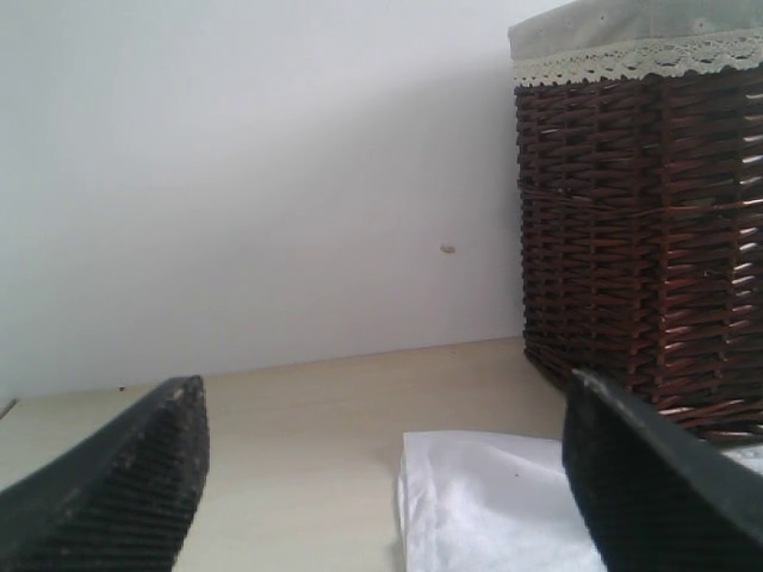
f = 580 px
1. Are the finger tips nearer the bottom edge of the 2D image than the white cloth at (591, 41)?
yes
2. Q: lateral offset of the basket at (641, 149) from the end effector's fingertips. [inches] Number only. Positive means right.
7.4
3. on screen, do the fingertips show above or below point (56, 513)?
above
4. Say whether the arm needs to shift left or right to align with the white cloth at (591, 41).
right
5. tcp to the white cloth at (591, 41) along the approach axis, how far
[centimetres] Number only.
37.5
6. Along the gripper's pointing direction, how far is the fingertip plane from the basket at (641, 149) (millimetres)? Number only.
329
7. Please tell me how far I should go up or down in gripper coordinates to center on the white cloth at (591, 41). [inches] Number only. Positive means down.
-2.7
